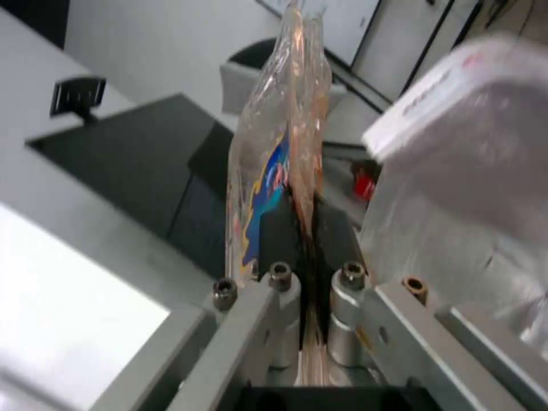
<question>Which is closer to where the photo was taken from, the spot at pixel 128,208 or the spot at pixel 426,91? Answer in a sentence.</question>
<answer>In the comparison between the spot at pixel 128,208 and the spot at pixel 426,91, the closer to the camera is the spot at pixel 426,91.</answer>
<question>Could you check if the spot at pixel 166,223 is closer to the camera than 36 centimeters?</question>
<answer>No.</answer>
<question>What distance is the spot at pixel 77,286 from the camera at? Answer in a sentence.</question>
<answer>Along the camera's viewing axis, the spot at pixel 77,286 is 86.9 centimeters out.</answer>
